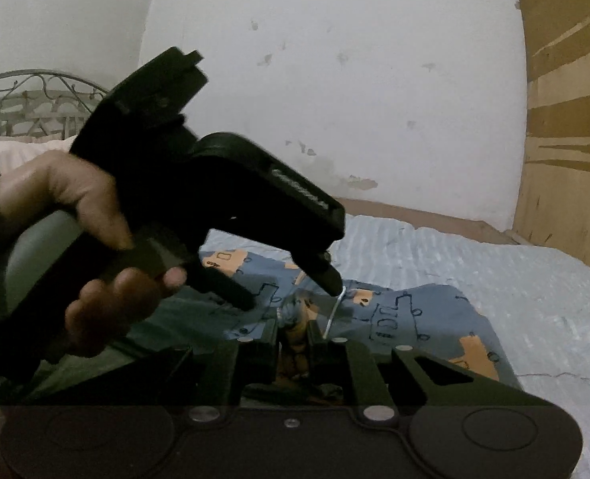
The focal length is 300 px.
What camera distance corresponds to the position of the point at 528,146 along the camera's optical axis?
3.516 feet

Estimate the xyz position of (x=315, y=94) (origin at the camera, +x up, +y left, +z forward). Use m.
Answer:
(0.736, -0.104, 1.388)

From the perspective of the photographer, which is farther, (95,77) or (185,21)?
(185,21)

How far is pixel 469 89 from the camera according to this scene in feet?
3.780

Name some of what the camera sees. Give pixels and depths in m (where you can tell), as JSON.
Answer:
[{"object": "pillow", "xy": [6, 153]}, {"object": "pants", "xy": [408, 320]}, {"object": "metal headboard", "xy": [18, 101]}, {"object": "plaster wall", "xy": [329, 81], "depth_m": 1.352}]

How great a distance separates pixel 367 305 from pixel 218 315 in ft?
0.413

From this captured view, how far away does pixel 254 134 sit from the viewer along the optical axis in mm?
1531

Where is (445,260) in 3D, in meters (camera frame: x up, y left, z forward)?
(-0.030, -0.231, 0.418)

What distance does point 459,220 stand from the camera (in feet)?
3.945

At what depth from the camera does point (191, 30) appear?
1463mm

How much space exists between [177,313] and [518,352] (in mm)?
286

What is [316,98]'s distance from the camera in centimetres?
139.1

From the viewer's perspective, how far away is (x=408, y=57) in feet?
3.948

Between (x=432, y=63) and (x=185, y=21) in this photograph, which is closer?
(x=432, y=63)

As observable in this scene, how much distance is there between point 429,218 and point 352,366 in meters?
1.230

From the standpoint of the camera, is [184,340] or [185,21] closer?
[184,340]

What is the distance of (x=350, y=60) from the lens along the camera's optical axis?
4.245 ft

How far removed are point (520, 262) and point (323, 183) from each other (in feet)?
3.732
